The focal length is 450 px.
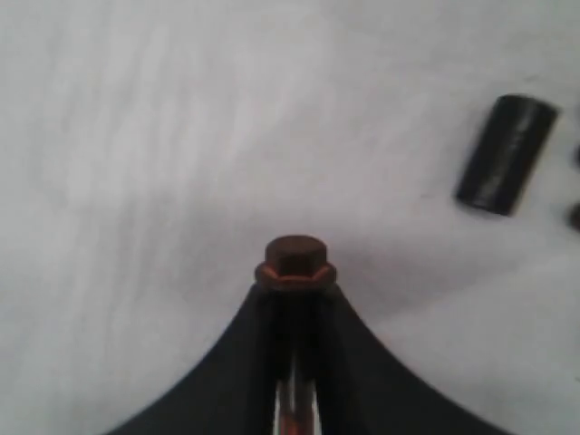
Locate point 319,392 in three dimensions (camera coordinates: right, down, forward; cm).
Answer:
(0.7, 4.5, 10.5)

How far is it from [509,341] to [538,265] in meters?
0.03

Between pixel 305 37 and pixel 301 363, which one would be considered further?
pixel 305 37

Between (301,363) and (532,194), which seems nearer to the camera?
(301,363)

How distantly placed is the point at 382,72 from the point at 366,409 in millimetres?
121

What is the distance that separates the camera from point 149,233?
16.0cm

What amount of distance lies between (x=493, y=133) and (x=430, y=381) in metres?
0.10

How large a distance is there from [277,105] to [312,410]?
0.10m

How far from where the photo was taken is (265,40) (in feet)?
0.50

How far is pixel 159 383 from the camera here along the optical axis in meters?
0.17

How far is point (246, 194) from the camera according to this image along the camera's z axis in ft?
0.53

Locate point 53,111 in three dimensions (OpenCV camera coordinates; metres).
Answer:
(-0.081, -0.030, 0.153)

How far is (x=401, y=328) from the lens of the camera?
0.17 meters

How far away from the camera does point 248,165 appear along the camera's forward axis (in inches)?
6.25

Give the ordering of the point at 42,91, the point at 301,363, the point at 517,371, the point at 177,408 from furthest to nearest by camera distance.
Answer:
1. the point at 517,371
2. the point at 42,91
3. the point at 301,363
4. the point at 177,408

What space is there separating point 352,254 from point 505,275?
0.06 metres

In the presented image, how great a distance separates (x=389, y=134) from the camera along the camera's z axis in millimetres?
160

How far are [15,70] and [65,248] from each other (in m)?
0.06

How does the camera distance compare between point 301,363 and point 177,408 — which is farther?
point 301,363

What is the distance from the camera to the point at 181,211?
15.9cm

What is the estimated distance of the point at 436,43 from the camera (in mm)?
157

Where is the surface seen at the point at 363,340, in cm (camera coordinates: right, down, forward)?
(1.4, 2.7, 8.6)

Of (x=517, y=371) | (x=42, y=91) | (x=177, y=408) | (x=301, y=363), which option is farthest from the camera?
(x=517, y=371)
